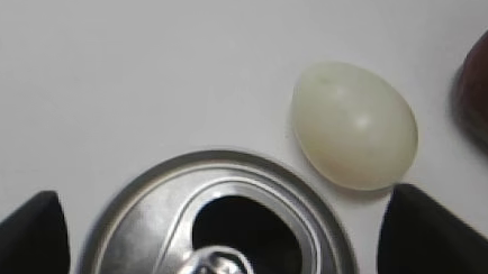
Query: How far is the white egg displaced sideways from the gripper fingers, in centimetres? Number only. Use signs: + is right.
Result: 5.1
Query: Estimate how much forward motion is left before the fingertips draw even with the white egg. [centimetres] Number only.
Result: 9.1
